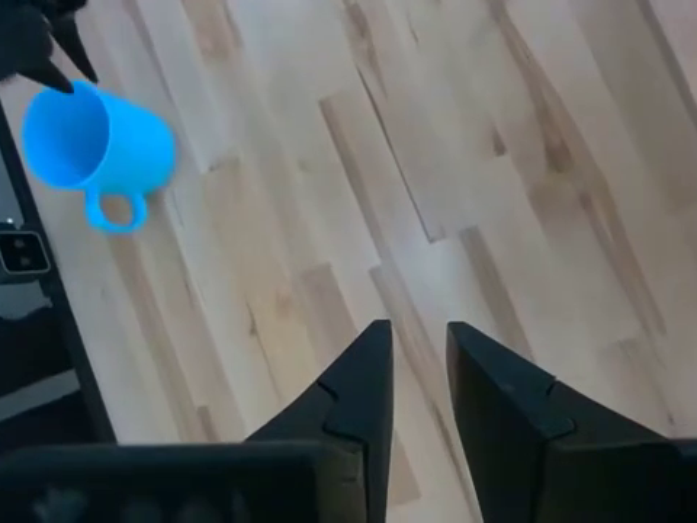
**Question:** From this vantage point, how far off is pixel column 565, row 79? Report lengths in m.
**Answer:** Roughly 0.364 m from the viewpoint.

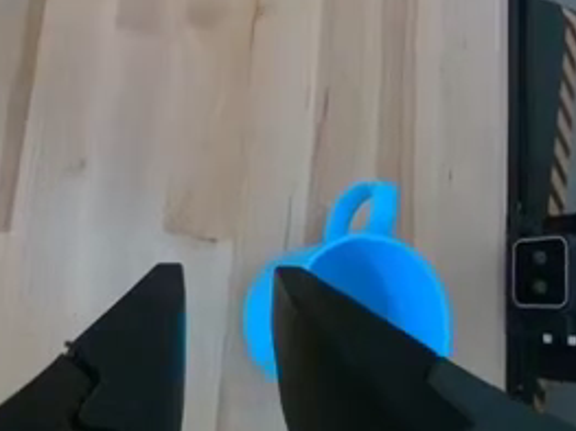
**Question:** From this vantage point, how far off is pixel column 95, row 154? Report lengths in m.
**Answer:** Roughly 0.410 m from the viewpoint.

